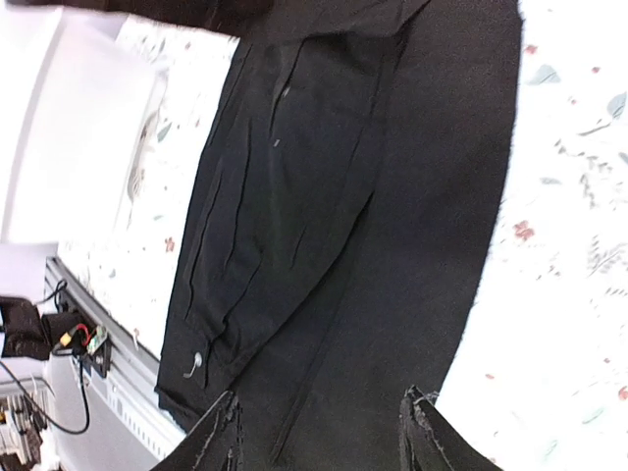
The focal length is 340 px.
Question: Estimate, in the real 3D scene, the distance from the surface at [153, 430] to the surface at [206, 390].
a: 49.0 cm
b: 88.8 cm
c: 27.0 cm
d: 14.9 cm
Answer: d

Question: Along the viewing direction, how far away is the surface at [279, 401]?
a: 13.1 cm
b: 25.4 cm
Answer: b

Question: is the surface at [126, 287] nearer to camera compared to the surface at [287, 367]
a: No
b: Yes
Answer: a

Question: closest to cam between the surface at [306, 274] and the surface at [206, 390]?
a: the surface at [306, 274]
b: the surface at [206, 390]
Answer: a

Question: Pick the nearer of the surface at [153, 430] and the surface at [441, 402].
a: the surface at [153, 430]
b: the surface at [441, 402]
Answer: b

